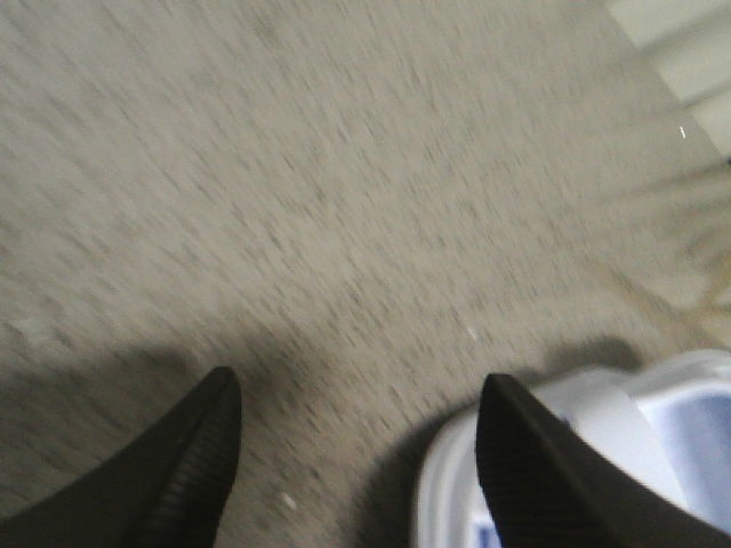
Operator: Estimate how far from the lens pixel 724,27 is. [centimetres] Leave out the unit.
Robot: 52.9
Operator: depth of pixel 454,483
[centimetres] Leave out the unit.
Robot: 17.2
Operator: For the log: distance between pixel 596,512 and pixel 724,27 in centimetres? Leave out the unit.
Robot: 60.2
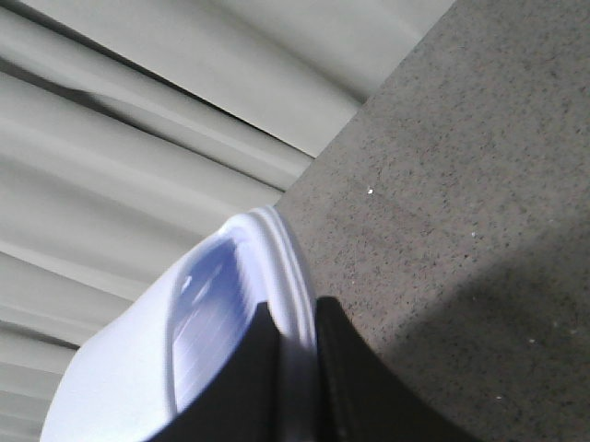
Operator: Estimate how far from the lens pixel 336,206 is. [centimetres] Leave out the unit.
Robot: 49.9
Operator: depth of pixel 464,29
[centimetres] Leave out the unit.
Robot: 43.1
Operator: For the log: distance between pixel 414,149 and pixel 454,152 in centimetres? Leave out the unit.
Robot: 5.4
